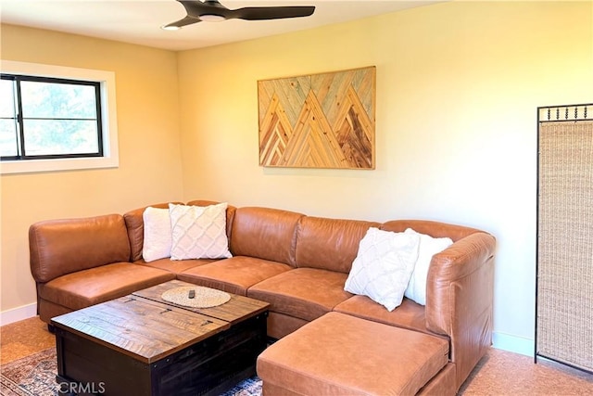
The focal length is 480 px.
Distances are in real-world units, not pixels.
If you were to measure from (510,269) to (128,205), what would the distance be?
11.4 ft

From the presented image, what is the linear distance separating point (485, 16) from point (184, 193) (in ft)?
11.2

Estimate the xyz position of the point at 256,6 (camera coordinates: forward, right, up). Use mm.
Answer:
(3289, -278, 1324)

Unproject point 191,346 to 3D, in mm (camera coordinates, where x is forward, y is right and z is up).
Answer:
(2412, -532, -750)

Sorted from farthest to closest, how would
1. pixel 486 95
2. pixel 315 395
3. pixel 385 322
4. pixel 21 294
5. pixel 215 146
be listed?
1. pixel 215 146
2. pixel 21 294
3. pixel 486 95
4. pixel 385 322
5. pixel 315 395

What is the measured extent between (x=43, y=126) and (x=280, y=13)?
2600mm

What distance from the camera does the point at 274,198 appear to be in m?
4.44

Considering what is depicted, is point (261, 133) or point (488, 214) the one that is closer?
point (488, 214)

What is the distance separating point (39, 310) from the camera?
3.64 m

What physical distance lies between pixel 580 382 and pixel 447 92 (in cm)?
201

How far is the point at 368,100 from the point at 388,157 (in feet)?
1.53

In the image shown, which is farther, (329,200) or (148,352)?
(329,200)

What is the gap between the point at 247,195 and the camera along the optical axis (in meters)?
4.64

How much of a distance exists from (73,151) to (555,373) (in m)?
4.15

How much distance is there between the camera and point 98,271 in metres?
3.72

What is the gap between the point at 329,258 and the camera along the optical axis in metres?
3.63

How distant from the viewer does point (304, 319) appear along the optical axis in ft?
10.0

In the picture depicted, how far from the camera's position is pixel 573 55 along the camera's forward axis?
9.43 ft

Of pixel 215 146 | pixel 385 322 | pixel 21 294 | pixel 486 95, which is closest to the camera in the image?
pixel 385 322

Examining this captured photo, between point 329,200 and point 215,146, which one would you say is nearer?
point 329,200

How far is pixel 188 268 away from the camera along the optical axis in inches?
149

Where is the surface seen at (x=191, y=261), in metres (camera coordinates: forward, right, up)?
(4.00, -0.88, -0.53)

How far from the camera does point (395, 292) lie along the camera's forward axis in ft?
9.34
